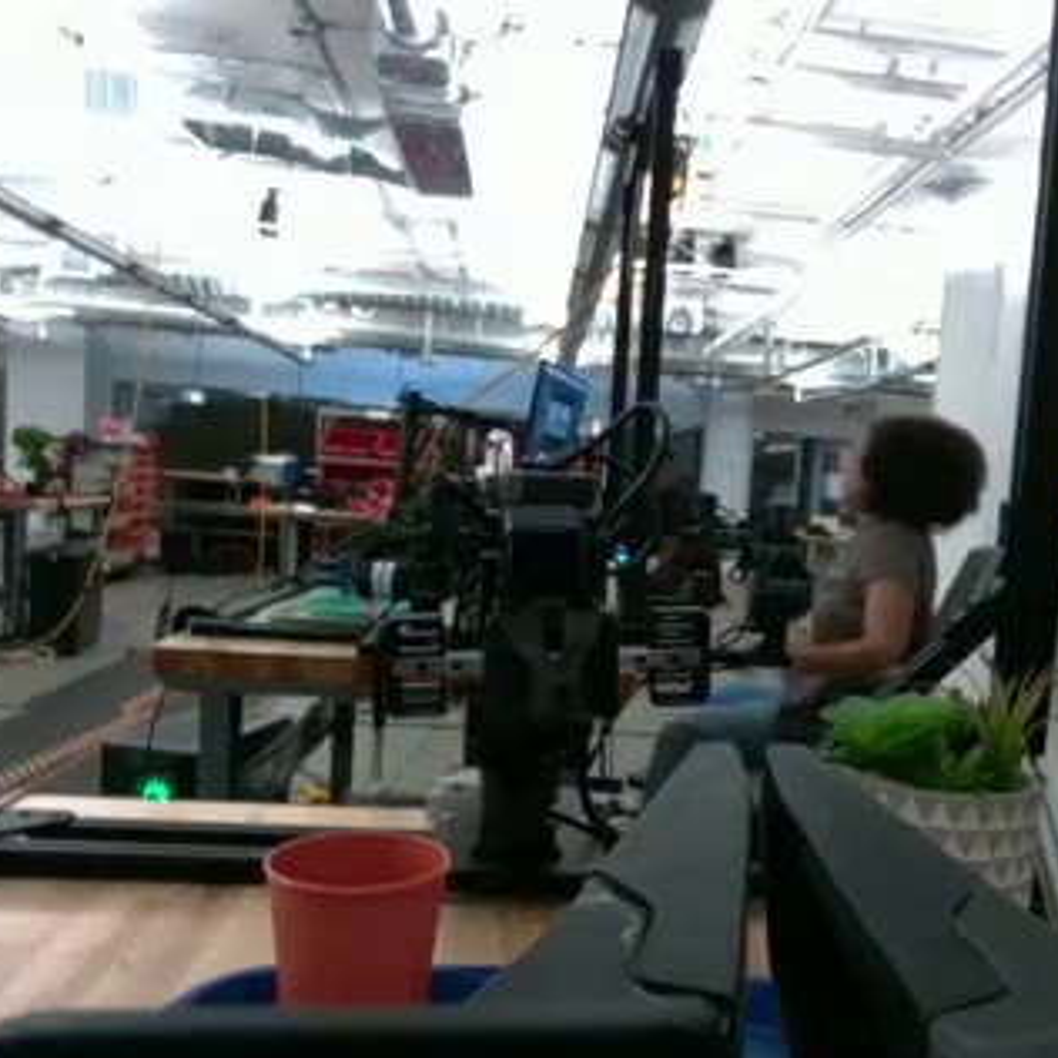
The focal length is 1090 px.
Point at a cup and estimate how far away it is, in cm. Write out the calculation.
Position in the image: (373, 952)
Opposite edges: (272, 920), (436, 920)
Size in the image = 436 - 272 = 164 px
Real size ≈ 6.9 cm
Distance = focal length × real size / size in the image = 1090 × 6.9 / 164 = 45.9 cm
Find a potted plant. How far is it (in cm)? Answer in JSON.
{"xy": [929, 748], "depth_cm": 63.5}
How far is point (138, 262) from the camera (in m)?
4.933
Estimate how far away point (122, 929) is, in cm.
64.1
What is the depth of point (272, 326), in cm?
508.7
